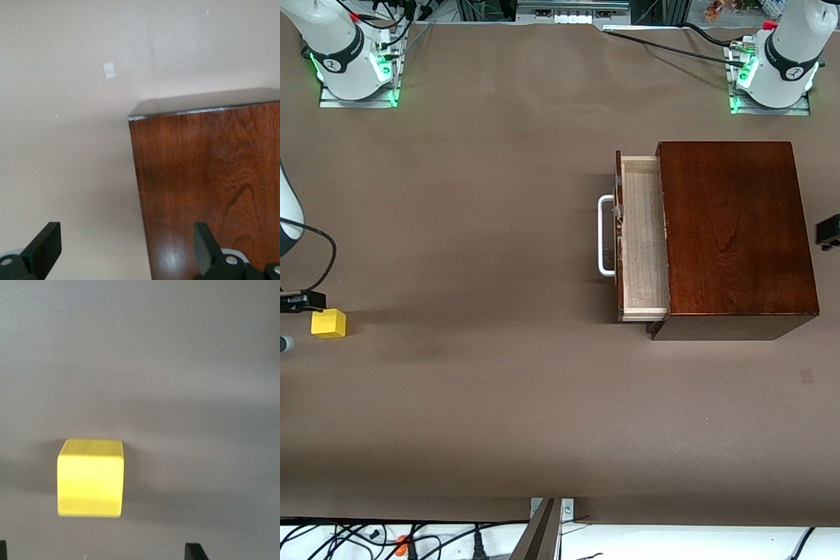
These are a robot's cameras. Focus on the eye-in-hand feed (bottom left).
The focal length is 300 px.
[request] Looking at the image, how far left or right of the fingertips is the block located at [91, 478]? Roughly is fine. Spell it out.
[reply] Left by one centimetre
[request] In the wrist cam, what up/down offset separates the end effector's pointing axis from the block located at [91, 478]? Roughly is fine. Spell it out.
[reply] Up by two centimetres
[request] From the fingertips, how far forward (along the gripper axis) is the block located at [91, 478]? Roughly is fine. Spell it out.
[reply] Seven centimetres
